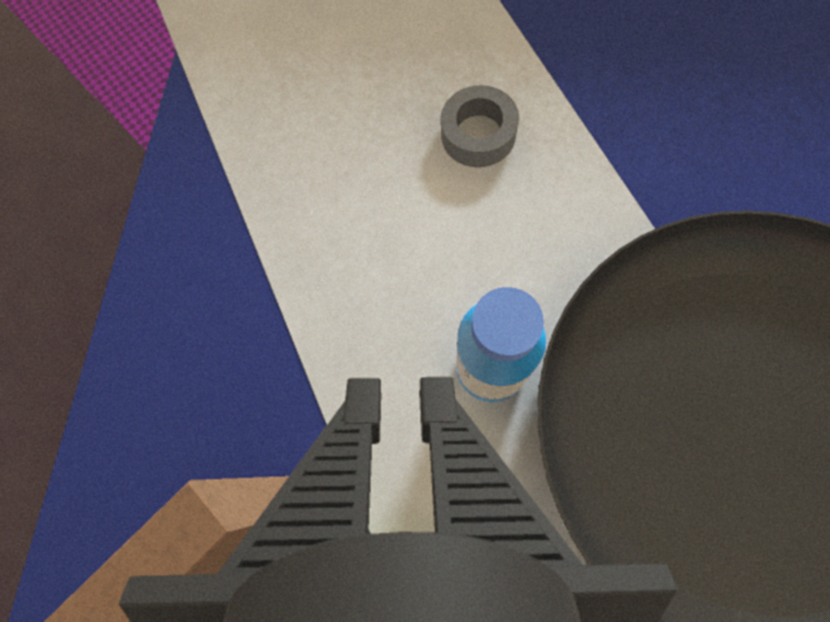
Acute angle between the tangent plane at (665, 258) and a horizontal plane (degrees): 36
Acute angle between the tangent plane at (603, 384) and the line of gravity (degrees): 90
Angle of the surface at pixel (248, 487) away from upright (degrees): 0
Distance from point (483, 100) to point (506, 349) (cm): 21.6
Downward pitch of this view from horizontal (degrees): 73
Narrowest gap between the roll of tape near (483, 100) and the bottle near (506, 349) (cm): 12.0
